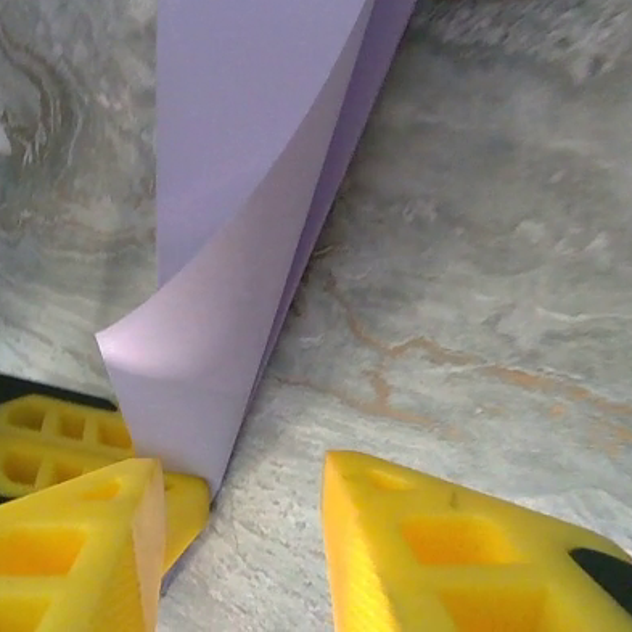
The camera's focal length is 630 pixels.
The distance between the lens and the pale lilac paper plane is 5.9 inches.
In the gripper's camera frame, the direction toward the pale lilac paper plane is up.
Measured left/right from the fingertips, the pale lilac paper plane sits 0.3 inches right.
